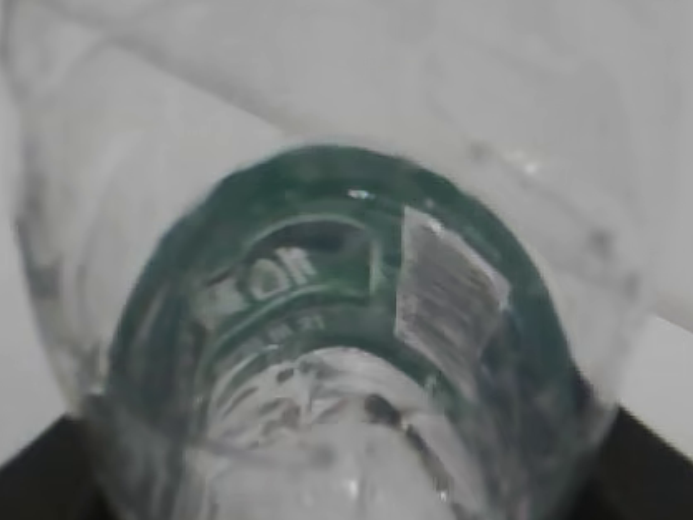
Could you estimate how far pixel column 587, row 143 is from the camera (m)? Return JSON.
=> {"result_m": 0.466}
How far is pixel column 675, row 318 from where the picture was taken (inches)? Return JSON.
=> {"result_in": 21.3}
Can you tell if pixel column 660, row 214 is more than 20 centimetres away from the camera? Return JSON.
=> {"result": true}
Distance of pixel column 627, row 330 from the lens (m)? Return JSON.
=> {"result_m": 0.497}
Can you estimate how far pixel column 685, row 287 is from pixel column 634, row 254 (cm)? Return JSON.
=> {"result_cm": 5.9}
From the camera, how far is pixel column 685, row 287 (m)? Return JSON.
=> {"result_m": 0.524}
